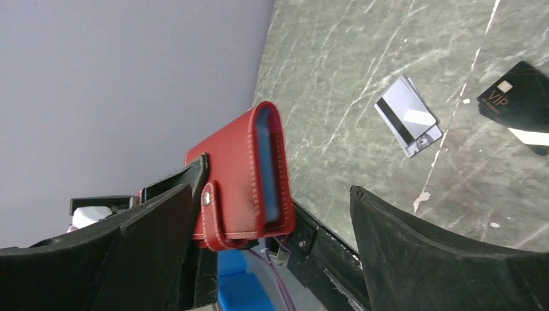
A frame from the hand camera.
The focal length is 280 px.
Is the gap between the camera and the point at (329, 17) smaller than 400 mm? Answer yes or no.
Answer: no
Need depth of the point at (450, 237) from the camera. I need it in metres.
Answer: I'd estimate 0.078 m.
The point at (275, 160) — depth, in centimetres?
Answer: Somewhere near 15.5 cm.
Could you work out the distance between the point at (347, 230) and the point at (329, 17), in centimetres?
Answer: About 39.2 cm, straight-line.
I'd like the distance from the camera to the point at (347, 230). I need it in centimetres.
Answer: I'd estimate 46.6 cm.
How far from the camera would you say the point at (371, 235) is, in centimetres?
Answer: About 11.0 cm.
